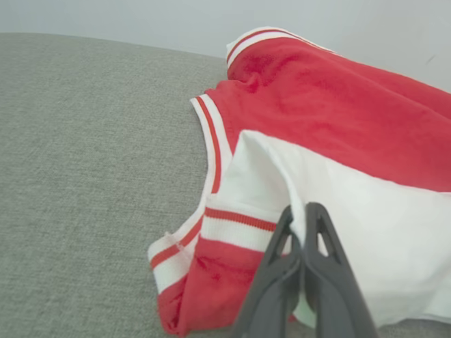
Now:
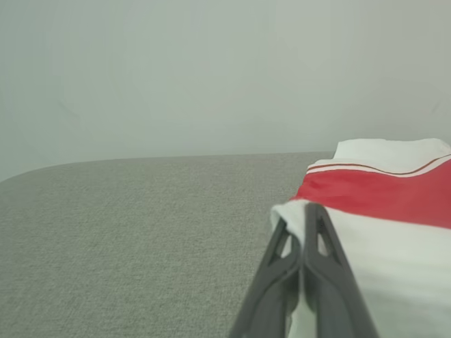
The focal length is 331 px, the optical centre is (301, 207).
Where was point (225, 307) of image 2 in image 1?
[199, 170]
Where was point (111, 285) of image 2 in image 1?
[81, 135]
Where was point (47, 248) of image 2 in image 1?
[12, 95]
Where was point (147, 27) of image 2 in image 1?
out of view
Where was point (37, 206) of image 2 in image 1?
[3, 60]
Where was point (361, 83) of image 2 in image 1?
[363, 17]
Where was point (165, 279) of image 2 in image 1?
[139, 139]
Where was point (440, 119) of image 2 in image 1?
[432, 73]
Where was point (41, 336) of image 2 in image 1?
[0, 166]
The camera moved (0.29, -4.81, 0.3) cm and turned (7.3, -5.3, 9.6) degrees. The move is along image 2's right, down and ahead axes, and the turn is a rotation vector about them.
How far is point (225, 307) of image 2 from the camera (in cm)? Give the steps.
In image 1: (199, 170)
Lens distortion: small
Corrected for the turn = (199, 170) rotated by (-7.3, 5.3, -9.6) degrees = (231, 227)
Disparity in y = 227 - 307 = -80 px
Pixels from centre = 227 - 207 = 20 px
Depth = (focal length · move down - pixels from centre · move ahead) / disparity = (331 · (-4.81) - 20 · 0.3) / (-80) = (-1592.11 - 6) / (-80) = -1598.11 / (-80) = 20.0 cm
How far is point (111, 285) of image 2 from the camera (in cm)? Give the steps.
In image 1: (81, 135)
Lens distortion: too large to triangulate
Estimated depth ≈ 21.5 cm
